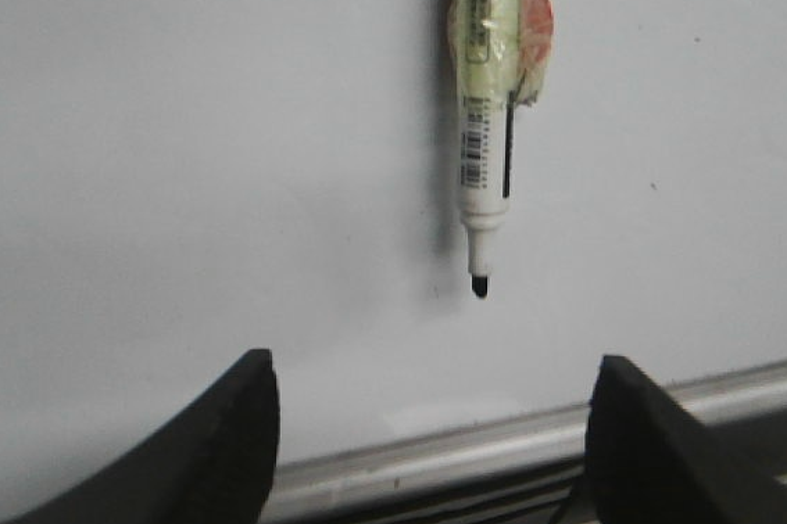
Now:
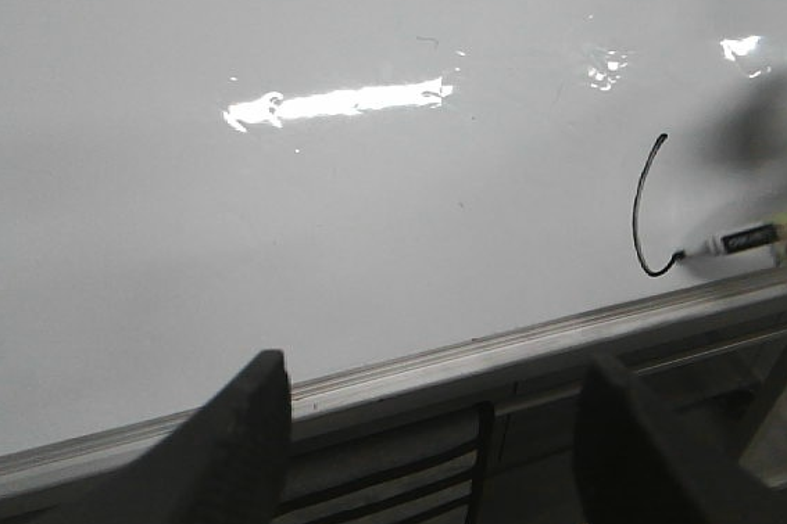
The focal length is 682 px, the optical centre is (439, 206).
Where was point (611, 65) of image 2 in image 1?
out of view
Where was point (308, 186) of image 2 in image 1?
[410, 149]
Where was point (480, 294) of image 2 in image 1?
[662, 327]
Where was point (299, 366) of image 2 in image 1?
[374, 422]
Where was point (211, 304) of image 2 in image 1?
[242, 330]
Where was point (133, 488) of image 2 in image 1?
on the gripper
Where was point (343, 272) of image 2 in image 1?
[454, 288]
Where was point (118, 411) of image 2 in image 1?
hidden
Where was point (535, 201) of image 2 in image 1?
[775, 188]
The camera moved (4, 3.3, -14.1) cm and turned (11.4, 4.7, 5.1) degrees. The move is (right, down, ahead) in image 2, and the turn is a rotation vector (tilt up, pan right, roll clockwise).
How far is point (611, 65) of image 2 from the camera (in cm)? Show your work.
Same point in image 1: out of view, so can't triangulate
Estimated depth ≈ 37.9 cm
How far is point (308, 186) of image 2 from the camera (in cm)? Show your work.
Same point in image 1: (410, 149)
Lens distortion: small
With the camera's turn undone = (410, 149) rotated by (-11.4, -4.7, -5.1) degrees = (354, 291)
Disparity in y = 291 - 186 = 105 px
Pixels from centre = 291 - 206 = 85 px
Depth = (focal length × move down - pixels from centre × move ahead) / disparity = (682 × 3.3 - 85 × (-14.1)) / 105 = (2250.6 - (-1198.5)) / 105 = 3449.1 / 105 = 32.8 cm
